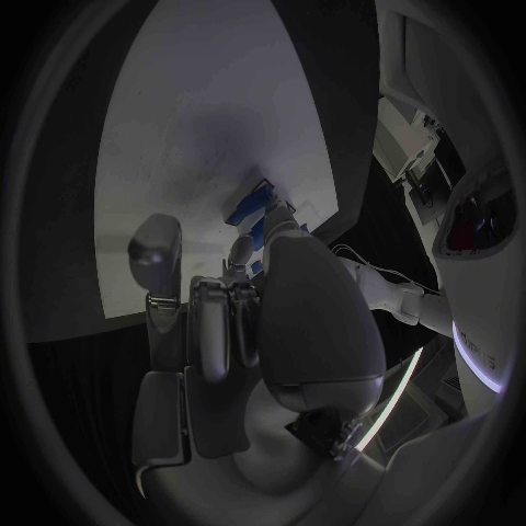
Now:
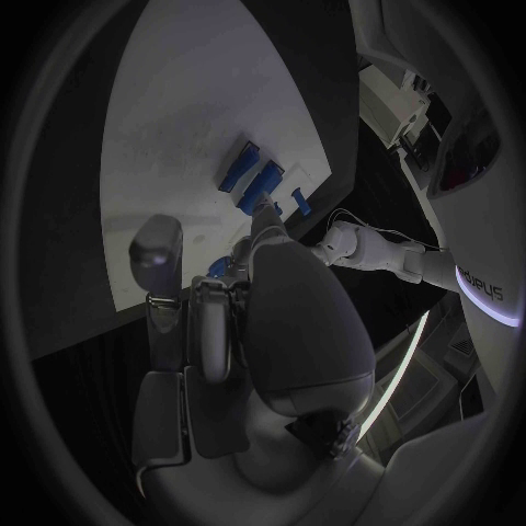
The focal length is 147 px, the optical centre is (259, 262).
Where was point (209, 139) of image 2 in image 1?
[221, 170]
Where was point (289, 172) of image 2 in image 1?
[299, 210]
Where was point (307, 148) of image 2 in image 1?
[319, 186]
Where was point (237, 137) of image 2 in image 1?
[250, 171]
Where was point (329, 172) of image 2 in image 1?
[336, 209]
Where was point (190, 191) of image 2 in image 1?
[194, 219]
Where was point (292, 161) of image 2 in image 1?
[302, 198]
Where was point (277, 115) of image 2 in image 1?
[296, 152]
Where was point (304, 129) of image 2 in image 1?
[319, 168]
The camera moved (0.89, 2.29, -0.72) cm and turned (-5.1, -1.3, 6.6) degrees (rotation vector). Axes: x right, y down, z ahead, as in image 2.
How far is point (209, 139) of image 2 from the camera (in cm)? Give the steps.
Same point in image 1: (221, 170)
Lens distortion: too large to triangulate
Depth ≈ 11.0 cm
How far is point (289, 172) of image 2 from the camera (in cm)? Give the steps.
Same point in image 1: (299, 210)
Lens distortion: too large to triangulate
Depth ≈ 22.2 cm
